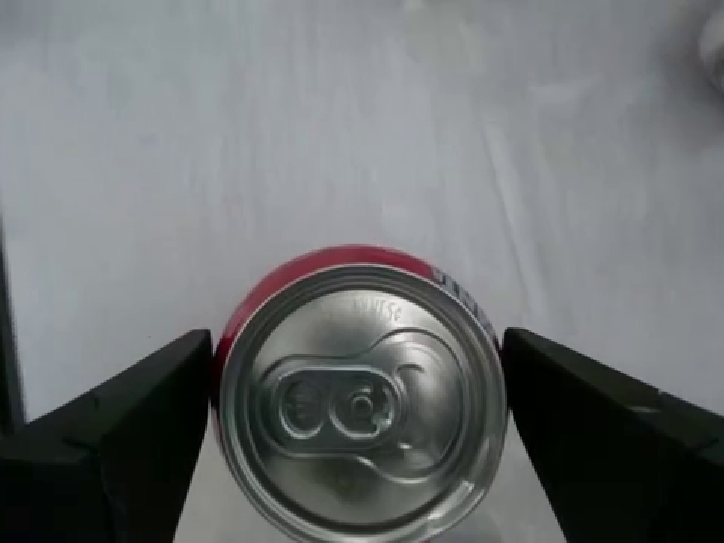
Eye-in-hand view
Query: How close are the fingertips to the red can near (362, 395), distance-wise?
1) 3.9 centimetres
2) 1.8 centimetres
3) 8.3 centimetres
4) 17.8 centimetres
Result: 2
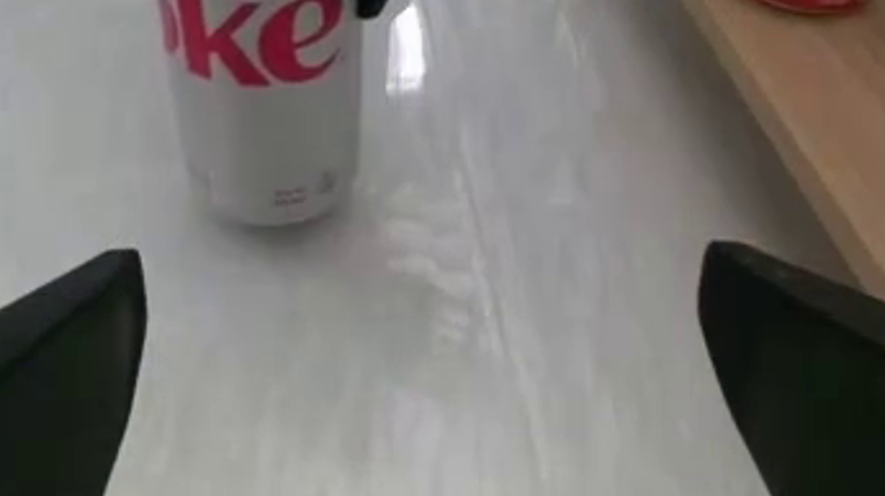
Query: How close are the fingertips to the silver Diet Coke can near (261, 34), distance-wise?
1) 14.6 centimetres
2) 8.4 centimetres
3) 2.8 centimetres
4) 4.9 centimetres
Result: 1
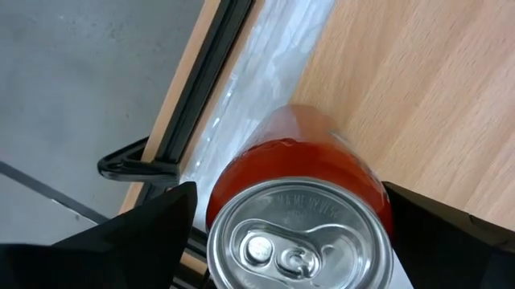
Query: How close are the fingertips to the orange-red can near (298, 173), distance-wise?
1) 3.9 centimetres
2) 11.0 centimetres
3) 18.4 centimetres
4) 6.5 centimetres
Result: 1
